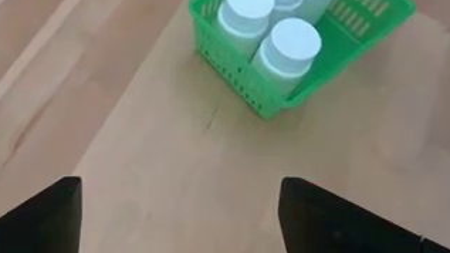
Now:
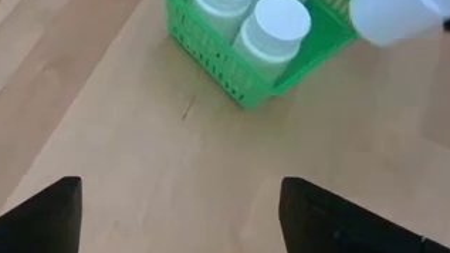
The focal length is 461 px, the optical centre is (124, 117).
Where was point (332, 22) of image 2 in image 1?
[344, 38]
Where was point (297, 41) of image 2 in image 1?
[309, 60]
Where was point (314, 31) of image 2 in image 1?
[324, 51]
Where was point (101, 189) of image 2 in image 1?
[133, 189]
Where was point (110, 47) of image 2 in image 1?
[143, 62]
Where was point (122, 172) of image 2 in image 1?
[155, 173]
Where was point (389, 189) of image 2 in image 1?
[394, 190]
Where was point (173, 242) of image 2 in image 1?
[199, 233]
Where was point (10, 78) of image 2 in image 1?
[57, 90]
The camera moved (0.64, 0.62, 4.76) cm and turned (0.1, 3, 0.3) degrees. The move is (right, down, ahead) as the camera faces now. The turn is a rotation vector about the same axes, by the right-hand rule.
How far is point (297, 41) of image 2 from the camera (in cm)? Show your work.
In image 1: (309, 60)
Lens distortion: small
With the camera's turn undone = (309, 60) rotated by (-0.1, -3, -0.3) degrees = (281, 61)
Disparity in y = 61 − 41 = 20 px
Pixels from centre = 61 − 117 = -56 px
Depth = (focal length × move down − pixels from centre × move ahead) / disparity = (461 × 0.62 − (-56) × 4.76) / 20 = (285.82 − (-266.56)) / 20 = 552.38 / 20 = 27.6 cm
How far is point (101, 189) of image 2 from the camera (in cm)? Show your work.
In image 1: (133, 189)
Lens distortion: small
With the camera's turn undone = (133, 189) rotated by (-0.1, -3, -0.3) degrees = (109, 190)
Disparity in x = 109 − 101 = 8 px, too small to triangulate
Depth by eye ≈ 30.3 cm
